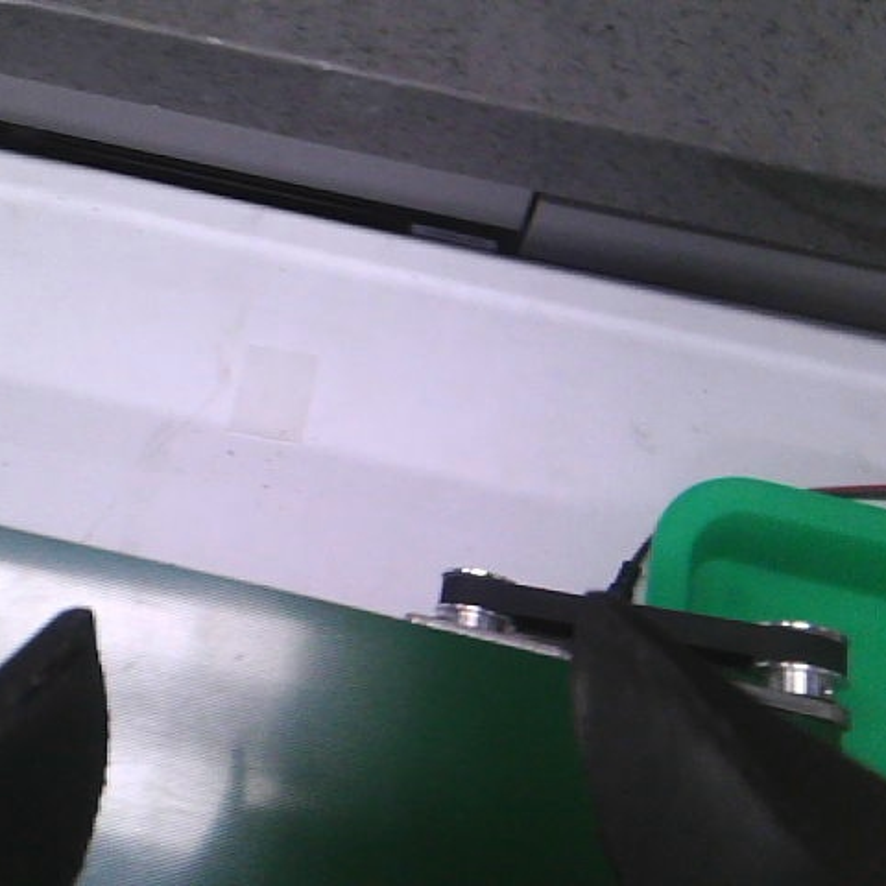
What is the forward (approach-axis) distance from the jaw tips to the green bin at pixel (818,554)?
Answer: 19.6 cm
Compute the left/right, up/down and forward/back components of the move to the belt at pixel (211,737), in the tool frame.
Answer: Left: 3.7 cm, down: 9.8 cm and forward: 10.6 cm
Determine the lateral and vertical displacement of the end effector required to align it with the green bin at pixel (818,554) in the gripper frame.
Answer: Right: 17.1 cm and down: 9.0 cm
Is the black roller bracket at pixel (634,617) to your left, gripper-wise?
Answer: No
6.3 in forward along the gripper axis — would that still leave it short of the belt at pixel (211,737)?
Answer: No
